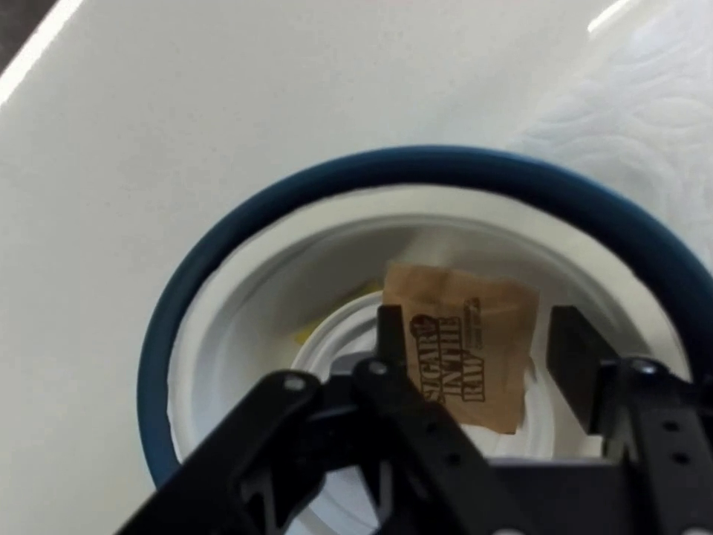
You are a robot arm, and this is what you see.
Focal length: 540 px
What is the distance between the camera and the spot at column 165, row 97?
0.202 m.
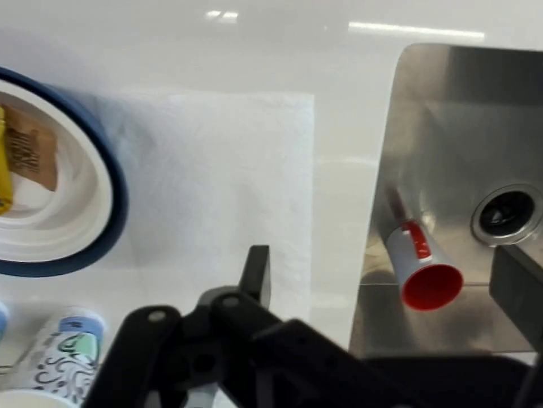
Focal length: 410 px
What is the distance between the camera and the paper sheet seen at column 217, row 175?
0.390 m.
